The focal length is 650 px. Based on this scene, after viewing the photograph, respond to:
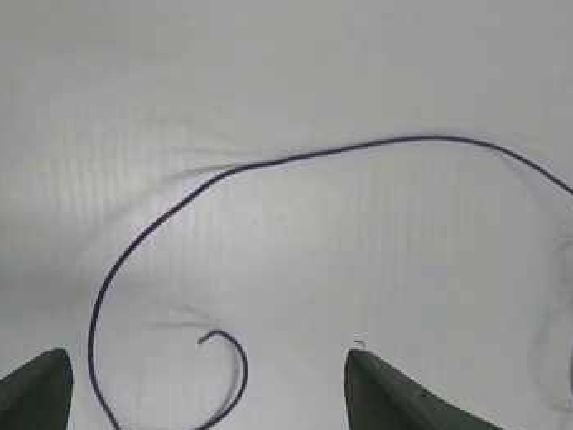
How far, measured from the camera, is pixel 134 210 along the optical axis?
0.232 meters

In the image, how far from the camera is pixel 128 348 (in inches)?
9.14

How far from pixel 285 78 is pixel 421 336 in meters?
0.126

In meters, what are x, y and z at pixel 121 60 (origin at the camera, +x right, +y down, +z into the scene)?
(-0.059, -0.054, 0.228)

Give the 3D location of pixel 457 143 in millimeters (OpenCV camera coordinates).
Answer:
(71, -30, 291)

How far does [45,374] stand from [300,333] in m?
0.156

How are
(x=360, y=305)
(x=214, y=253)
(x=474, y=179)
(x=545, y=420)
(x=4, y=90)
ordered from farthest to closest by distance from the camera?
1. (x=545, y=420)
2. (x=474, y=179)
3. (x=360, y=305)
4. (x=214, y=253)
5. (x=4, y=90)

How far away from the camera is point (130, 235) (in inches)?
9.10

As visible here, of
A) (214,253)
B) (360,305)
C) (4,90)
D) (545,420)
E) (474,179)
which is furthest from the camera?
(545,420)

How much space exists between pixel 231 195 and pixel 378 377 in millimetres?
138

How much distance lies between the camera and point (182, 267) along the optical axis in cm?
24.0

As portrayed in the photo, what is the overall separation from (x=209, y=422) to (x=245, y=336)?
0.037 meters

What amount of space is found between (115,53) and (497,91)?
0.167 meters

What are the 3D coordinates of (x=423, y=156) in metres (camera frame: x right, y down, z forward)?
(0.055, -0.024, 0.284)

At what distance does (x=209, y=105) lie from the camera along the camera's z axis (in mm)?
243

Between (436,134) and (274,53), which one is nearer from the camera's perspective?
(274,53)

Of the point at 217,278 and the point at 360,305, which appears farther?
the point at 360,305

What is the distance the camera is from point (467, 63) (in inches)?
11.48

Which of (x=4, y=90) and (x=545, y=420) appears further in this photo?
(x=545, y=420)

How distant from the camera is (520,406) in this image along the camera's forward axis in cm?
31.6

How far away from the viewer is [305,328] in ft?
0.866

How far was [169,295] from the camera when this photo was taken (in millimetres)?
239

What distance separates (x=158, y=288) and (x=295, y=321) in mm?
59
